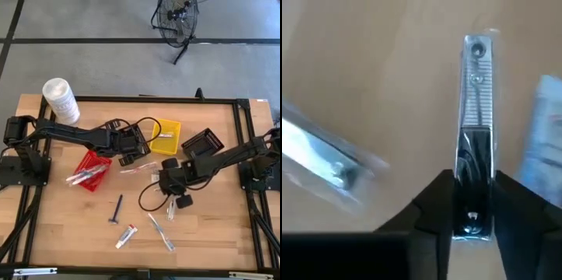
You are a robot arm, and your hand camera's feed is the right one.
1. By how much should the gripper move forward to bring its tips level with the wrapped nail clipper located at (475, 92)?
0.9 centimeters along the approach axis.
